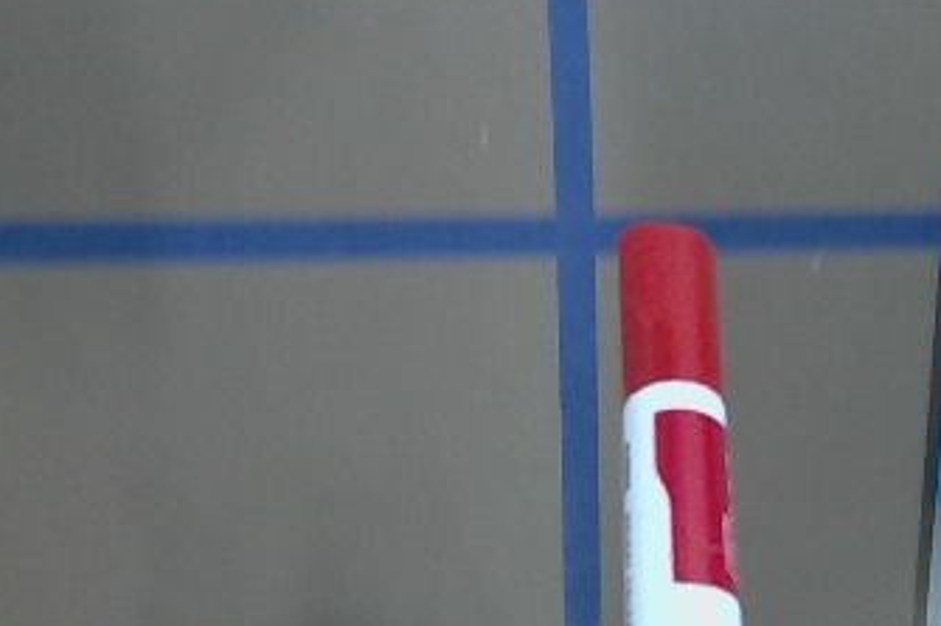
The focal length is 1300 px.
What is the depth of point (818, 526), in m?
0.36
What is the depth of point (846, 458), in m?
0.36
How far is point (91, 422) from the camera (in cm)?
31.7
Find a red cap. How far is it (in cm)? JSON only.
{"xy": [664, 262], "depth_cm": 17.9}
